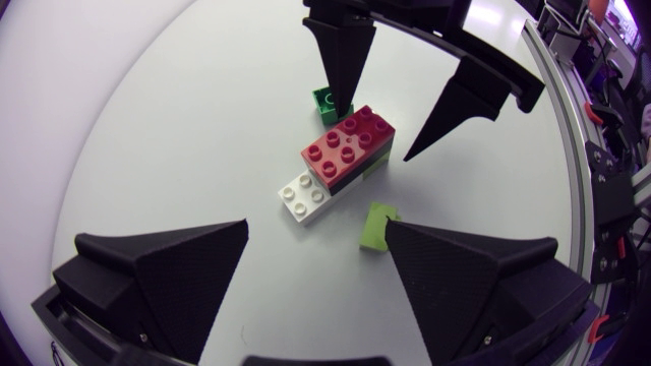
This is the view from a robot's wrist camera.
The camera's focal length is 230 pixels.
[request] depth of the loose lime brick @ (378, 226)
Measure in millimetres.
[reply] 147 millimetres.
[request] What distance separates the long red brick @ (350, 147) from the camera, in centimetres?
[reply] 15.3 centimetres.
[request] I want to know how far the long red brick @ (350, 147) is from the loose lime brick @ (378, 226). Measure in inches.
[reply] 2.2 inches.
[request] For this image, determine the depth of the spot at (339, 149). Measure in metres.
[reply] 0.156 metres.
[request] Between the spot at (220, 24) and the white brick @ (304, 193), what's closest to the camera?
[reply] The white brick @ (304, 193).
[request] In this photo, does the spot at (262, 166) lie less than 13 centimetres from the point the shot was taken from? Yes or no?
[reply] No.
